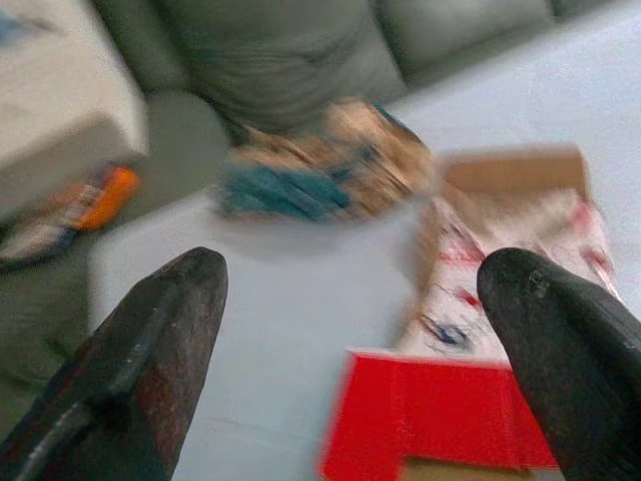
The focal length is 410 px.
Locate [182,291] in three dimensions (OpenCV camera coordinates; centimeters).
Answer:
(-2.5, 1.0, 7.3)

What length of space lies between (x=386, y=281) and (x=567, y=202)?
0.306 ft

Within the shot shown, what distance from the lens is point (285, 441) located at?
0.158 meters

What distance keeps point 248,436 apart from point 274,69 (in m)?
0.875

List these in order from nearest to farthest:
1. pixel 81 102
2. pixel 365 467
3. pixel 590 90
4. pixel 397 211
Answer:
pixel 365 467 → pixel 397 211 → pixel 590 90 → pixel 81 102

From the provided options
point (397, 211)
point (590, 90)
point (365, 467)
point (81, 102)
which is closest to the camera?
point (365, 467)

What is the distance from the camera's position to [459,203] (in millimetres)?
210

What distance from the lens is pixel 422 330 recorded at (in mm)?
179

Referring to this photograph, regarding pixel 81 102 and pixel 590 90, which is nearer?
pixel 590 90

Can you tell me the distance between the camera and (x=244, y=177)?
0.252 meters

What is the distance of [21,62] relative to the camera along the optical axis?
52.7 cm

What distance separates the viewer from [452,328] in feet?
0.568

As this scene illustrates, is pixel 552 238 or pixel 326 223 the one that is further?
pixel 326 223

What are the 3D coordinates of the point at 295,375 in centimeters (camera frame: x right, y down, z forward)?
(-1.1, 6.2, 17.9)

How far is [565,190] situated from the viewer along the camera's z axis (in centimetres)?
19.3

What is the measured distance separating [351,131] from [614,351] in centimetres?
19.7

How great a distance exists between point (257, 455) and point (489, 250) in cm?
13.5

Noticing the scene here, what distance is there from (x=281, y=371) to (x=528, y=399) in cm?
12.0

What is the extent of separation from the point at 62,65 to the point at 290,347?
21.99 inches

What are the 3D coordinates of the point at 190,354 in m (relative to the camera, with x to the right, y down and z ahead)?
(-0.024, 0.022, 0.075)

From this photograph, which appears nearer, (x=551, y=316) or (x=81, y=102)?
(x=551, y=316)

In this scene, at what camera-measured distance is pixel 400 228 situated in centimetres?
23.3

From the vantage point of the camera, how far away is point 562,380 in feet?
0.228
